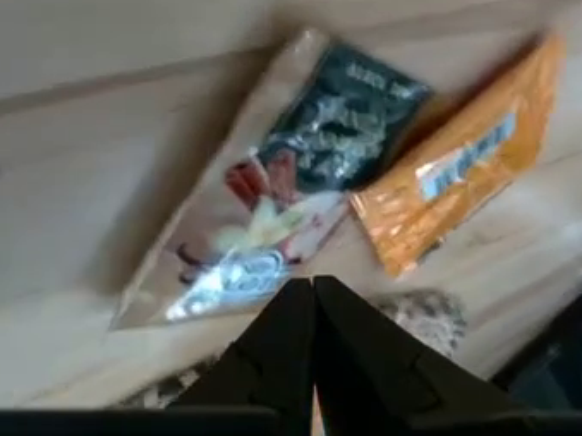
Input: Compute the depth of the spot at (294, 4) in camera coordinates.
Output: Roughly 85 millimeters
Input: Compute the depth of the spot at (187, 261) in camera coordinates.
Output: Roughly 115 millimeters
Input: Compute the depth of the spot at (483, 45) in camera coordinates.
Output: Roughly 124 millimeters
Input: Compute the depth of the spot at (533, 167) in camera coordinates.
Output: Roughly 204 millimeters
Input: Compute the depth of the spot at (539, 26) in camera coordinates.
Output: Roughly 132 millimeters
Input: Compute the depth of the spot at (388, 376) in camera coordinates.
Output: Roughly 68 millimeters
